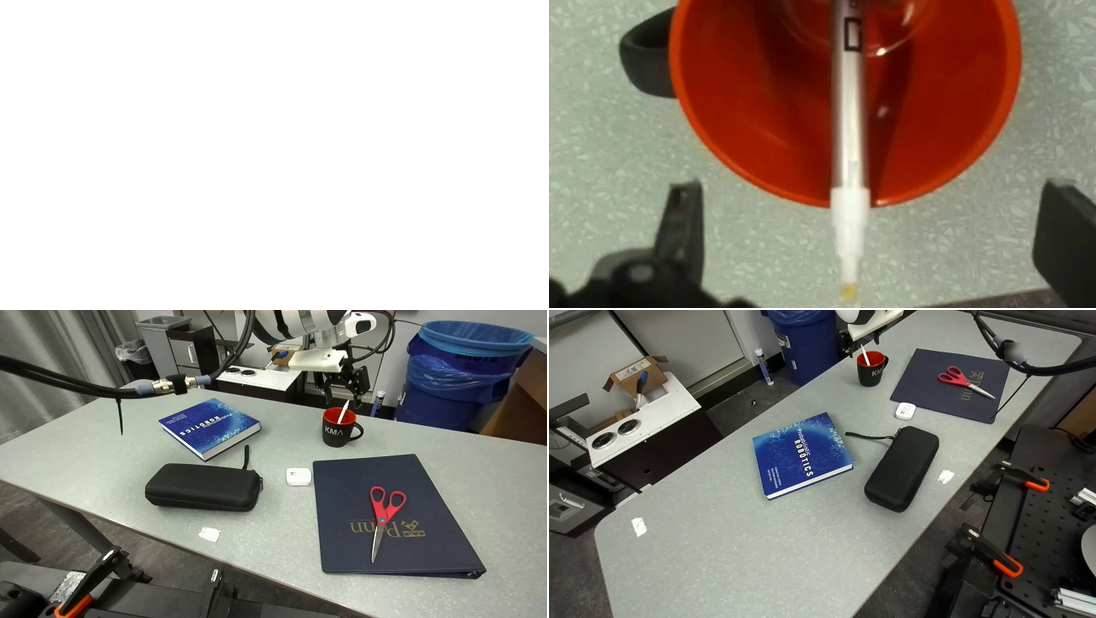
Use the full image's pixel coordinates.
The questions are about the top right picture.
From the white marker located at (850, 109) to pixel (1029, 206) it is 13.5 cm.
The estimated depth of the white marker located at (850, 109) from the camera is 18.2 cm.
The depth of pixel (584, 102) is 28.3 cm.
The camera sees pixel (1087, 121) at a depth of 25.9 cm.
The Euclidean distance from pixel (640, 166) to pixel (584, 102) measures 4.1 cm.
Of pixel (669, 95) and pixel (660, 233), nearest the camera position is pixel (660, 233).
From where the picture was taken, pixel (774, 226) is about 31.1 cm away.
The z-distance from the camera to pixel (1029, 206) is 28.5 cm.
